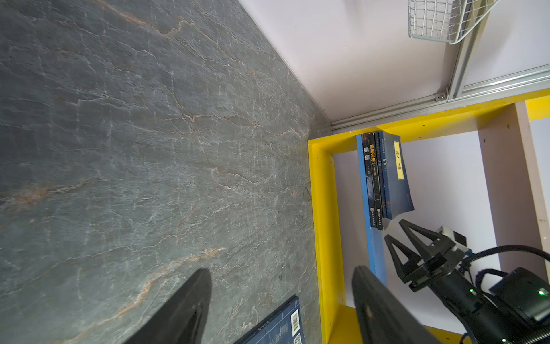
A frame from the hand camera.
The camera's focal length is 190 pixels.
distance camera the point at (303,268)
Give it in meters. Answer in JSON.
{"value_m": 0.451}
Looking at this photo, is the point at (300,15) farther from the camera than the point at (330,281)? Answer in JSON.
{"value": false}
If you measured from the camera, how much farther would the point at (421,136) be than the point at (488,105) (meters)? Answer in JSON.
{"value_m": 0.168}
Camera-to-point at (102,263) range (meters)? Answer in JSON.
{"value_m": 0.162}
